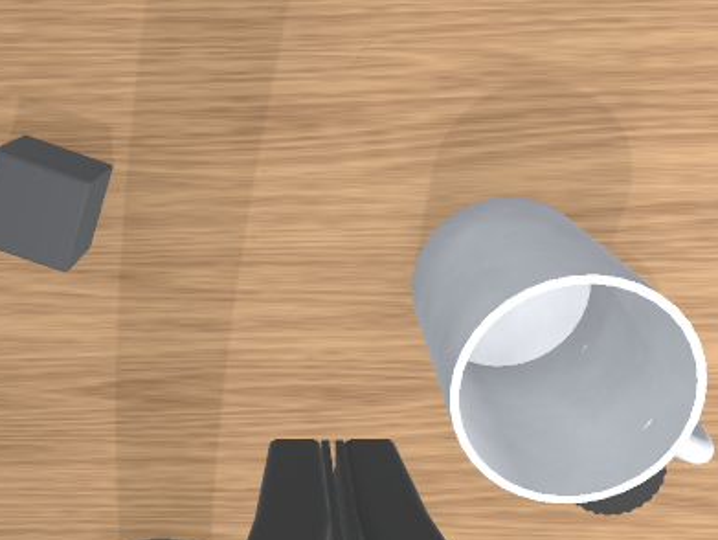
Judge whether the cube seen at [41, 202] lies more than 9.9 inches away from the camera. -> Yes.
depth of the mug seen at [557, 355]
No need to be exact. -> 15 inches, roughly.
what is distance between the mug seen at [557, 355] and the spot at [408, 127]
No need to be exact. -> That's roughly 5 inches.
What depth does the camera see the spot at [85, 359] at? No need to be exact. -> It's about 15 inches away.
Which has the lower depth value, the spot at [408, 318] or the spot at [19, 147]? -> The spot at [19, 147] is nearer the lens.
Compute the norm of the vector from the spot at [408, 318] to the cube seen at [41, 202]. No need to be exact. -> About 7 inches, straight-line.
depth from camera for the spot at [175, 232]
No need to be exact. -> Looks like 14 inches.
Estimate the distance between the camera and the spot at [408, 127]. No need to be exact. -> The camera is 14 inches from the spot at [408, 127].
